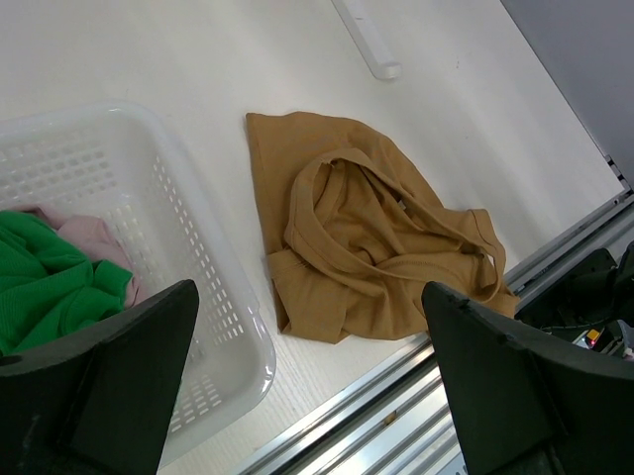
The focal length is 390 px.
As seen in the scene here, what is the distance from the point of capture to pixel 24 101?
1.267 ft

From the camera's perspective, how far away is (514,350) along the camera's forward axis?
0.275ft

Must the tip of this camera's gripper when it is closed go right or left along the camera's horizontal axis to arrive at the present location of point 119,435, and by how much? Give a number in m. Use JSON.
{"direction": "left", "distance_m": 0.045}

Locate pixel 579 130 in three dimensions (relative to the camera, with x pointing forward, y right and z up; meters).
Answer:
(0.640, 0.437, 0.186)

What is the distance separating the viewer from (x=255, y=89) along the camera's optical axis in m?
0.47

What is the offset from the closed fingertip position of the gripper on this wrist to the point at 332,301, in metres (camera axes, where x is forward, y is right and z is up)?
(0.252, 0.016, -0.043)

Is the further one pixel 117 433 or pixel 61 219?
pixel 61 219

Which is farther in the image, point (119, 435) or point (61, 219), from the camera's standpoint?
point (61, 219)

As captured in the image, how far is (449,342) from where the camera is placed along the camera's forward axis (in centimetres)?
12.4

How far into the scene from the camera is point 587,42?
0.65m

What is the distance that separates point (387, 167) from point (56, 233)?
34.0cm

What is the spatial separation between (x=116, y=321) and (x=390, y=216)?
37.2cm

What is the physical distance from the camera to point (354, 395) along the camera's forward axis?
1.333 feet

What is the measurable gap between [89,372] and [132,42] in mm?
474

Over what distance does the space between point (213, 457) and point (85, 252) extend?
21.4cm

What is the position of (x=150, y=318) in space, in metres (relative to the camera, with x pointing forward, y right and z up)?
(0.105, -0.046, -0.021)

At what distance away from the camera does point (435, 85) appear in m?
0.56

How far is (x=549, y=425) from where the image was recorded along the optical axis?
2.81 inches

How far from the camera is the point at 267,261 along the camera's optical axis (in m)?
0.40

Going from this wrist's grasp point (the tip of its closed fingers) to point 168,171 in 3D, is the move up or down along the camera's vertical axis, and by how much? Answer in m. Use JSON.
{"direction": "up", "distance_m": 0.075}

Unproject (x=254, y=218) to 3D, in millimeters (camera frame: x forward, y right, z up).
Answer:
(425, -71, 25)

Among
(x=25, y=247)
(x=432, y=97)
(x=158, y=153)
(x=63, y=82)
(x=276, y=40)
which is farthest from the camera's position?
(x=432, y=97)

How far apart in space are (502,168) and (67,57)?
22.32 inches

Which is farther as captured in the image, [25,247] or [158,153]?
[158,153]

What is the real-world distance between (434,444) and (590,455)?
0.41 m

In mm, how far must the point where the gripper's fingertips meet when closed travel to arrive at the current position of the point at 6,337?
201

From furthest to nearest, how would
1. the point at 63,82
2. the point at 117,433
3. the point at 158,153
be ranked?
the point at 63,82 > the point at 158,153 > the point at 117,433
